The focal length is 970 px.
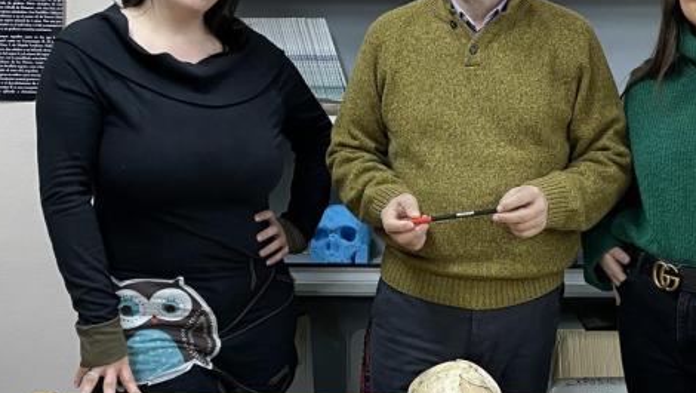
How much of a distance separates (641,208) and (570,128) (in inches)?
7.4

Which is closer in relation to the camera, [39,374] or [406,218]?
[406,218]

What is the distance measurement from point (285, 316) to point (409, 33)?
58cm

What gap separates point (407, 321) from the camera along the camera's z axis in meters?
1.69

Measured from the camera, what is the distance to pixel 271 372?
1808 millimetres

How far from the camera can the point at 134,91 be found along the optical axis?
1.68m

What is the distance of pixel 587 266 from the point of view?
1.74m

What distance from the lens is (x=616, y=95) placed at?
65.6 inches

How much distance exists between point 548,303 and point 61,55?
3.03 ft

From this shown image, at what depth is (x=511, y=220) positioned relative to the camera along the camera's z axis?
152cm

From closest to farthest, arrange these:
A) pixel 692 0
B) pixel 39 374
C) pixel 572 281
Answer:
pixel 692 0
pixel 572 281
pixel 39 374

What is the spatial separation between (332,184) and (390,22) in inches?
24.0

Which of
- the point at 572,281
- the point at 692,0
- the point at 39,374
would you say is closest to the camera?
the point at 692,0

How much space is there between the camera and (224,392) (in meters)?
1.75

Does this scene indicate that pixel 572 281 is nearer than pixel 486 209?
No

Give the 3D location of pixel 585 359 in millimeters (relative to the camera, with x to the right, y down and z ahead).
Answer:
(594, 407, 2359)

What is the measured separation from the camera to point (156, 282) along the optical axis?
5.61ft

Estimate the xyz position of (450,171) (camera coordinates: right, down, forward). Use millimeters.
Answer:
(174, -42, 1620)

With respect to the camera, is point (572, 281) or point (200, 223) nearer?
point (200, 223)

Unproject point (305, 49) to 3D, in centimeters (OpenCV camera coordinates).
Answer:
(-10, -36, 244)

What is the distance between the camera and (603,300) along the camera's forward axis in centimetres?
248

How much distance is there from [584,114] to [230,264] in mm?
681

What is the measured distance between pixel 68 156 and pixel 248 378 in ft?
1.64
